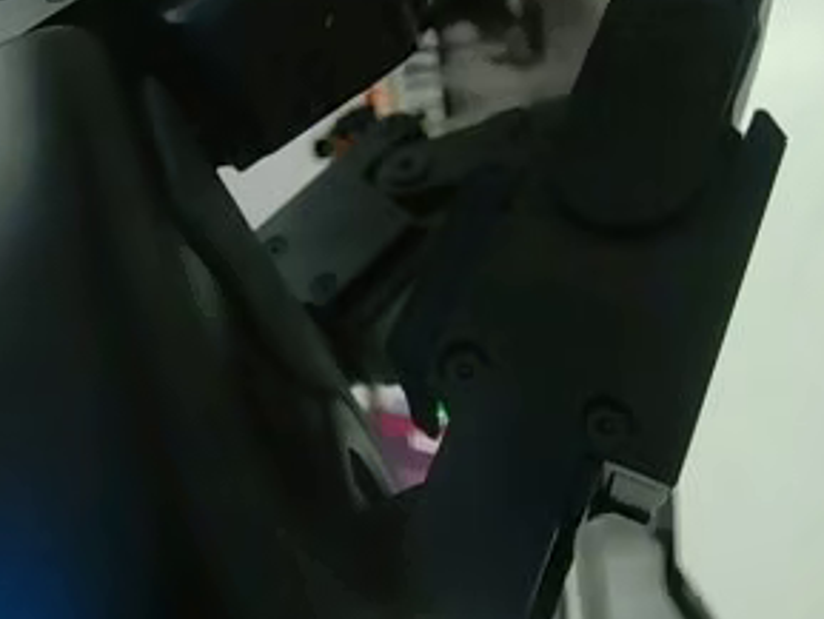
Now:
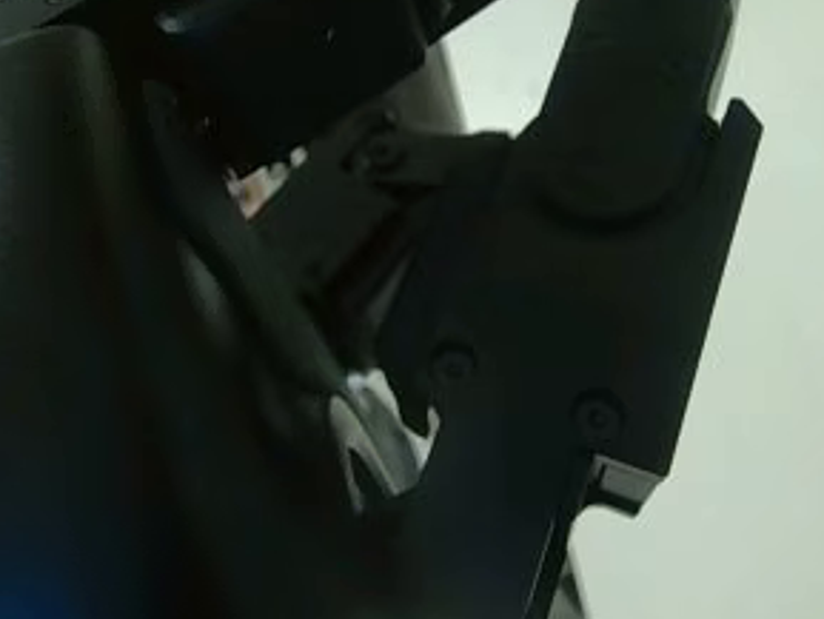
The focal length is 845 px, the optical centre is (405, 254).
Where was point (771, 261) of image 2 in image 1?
out of view
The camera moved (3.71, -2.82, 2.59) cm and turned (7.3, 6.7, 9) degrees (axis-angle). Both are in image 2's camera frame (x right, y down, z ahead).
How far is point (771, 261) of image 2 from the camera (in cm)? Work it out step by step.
In image 1: out of view, so can't triangulate
Depth ~ 31.5 cm
